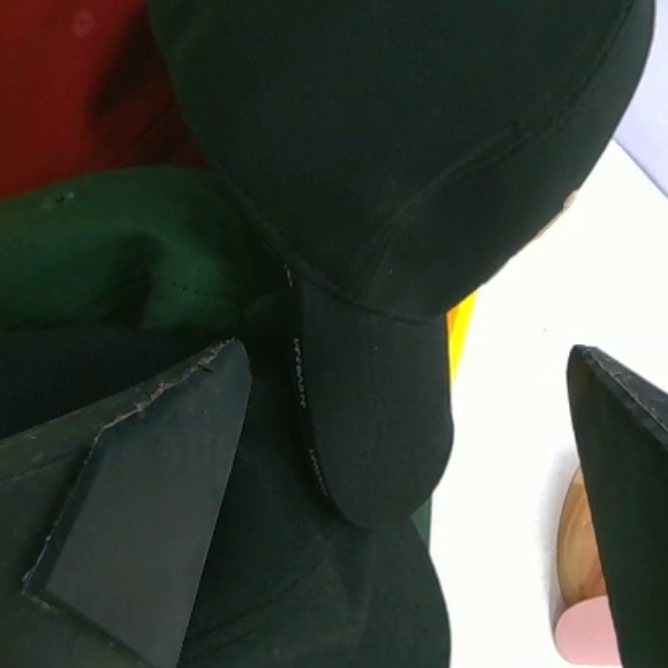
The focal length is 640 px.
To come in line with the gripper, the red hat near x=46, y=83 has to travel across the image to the right.
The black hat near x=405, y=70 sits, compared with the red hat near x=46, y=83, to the right in the photo.
